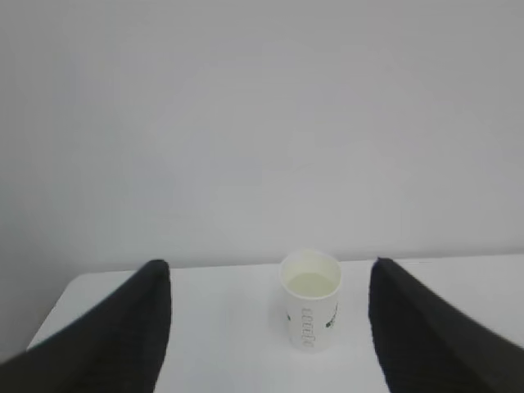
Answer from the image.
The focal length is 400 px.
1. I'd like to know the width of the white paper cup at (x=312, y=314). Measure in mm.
about 61 mm
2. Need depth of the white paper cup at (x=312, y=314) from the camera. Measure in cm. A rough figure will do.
about 48 cm
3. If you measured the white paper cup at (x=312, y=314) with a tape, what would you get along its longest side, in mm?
about 129 mm
